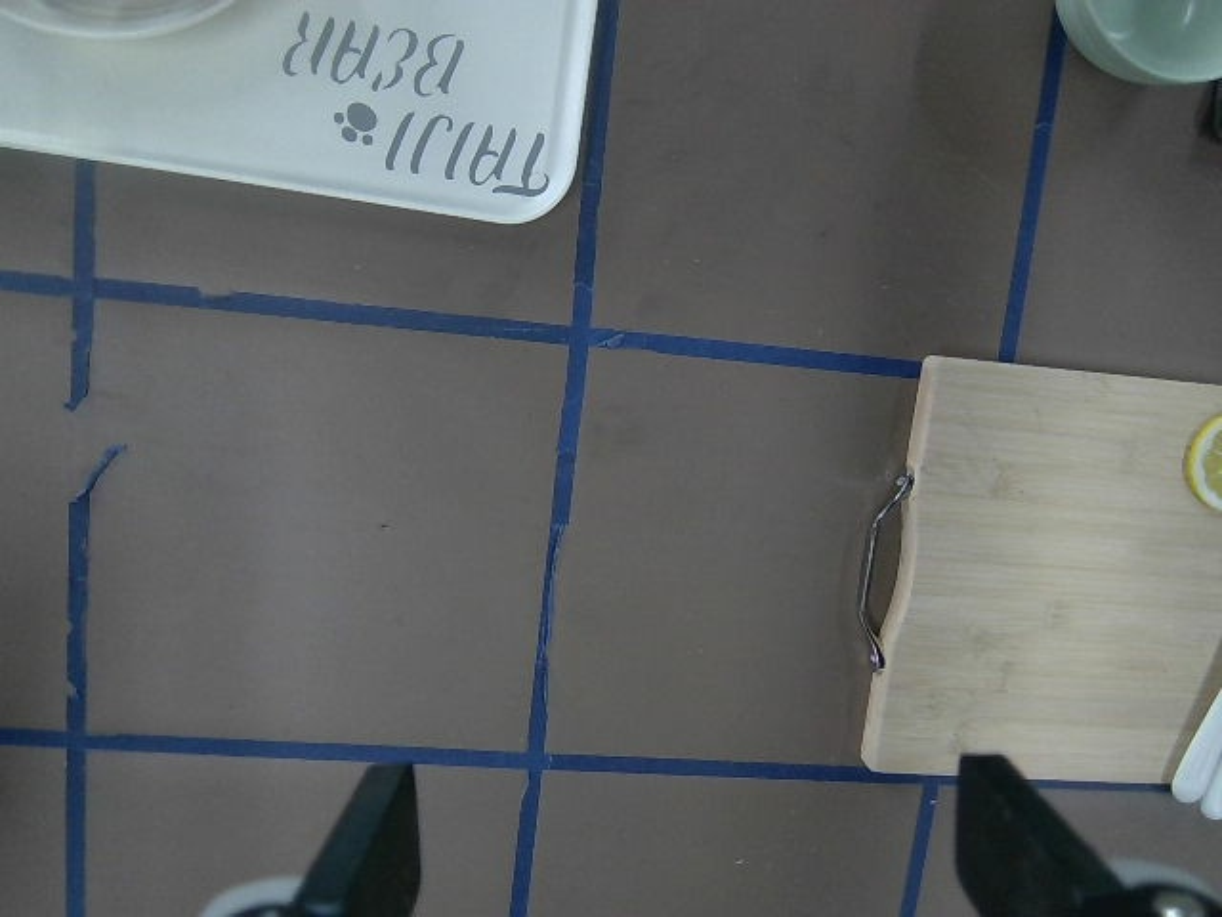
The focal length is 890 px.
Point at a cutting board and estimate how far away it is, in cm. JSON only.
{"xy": [1054, 625], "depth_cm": 50.0}
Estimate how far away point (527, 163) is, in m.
0.442
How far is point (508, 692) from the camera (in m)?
0.488
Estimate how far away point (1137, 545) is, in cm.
49.8
